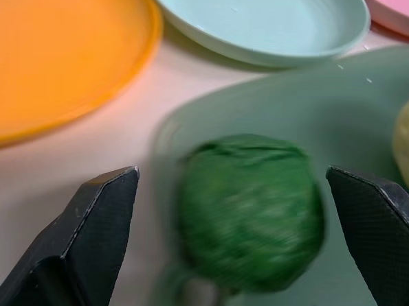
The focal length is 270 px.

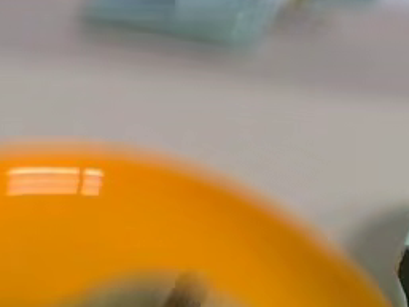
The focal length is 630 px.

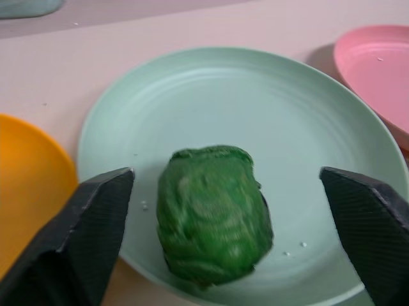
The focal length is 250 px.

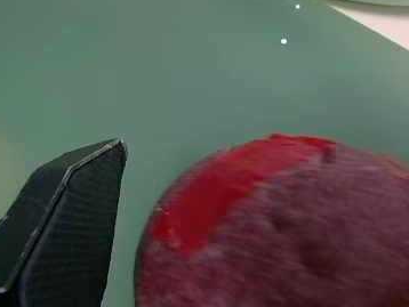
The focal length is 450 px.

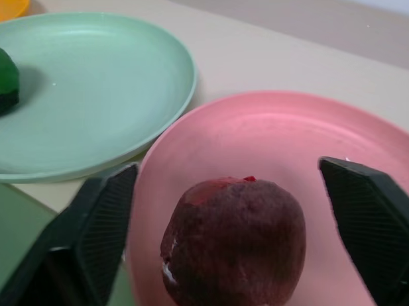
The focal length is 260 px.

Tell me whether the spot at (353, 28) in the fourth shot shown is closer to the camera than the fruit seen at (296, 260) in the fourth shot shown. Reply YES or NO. NO
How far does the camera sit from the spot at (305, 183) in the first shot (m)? 0.096 metres
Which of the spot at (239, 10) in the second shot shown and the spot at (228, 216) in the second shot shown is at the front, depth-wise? The spot at (228, 216) in the second shot shown
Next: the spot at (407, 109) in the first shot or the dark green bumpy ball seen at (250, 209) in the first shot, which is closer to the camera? The dark green bumpy ball seen at (250, 209) in the first shot
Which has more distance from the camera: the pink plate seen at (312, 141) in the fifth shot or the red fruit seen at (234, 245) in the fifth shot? The pink plate
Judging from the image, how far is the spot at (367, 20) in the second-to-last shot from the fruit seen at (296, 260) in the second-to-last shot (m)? 0.142 metres
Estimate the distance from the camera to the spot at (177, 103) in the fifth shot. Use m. 0.191 metres
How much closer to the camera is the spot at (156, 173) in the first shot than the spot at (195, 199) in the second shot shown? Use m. 0.105 metres
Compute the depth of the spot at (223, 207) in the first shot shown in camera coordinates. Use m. 0.086 metres
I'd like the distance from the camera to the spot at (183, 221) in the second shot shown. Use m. 0.239 metres
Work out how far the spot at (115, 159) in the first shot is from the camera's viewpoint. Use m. 0.143 metres
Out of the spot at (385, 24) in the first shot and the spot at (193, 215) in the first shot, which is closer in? The spot at (193, 215) in the first shot
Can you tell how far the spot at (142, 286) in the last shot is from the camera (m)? 0.106 metres
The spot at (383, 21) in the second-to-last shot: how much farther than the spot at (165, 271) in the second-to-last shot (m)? 0.100 metres
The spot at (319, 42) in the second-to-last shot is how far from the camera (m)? 0.176 metres
